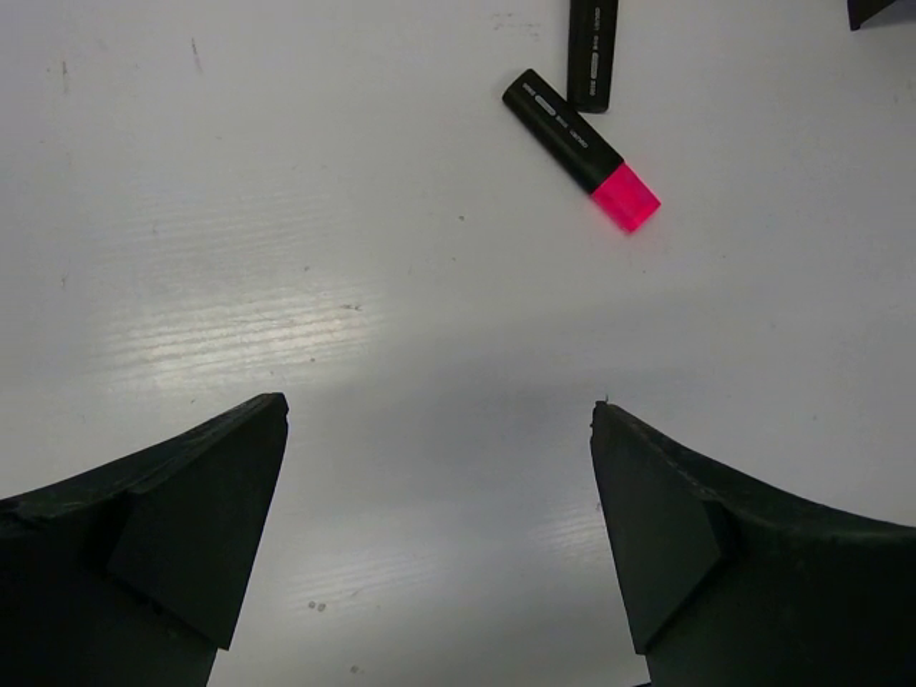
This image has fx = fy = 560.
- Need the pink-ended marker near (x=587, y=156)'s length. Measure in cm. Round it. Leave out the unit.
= 10
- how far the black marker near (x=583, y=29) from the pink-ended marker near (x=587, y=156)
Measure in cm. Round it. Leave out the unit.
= 7
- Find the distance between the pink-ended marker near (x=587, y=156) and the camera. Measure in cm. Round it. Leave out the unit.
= 30
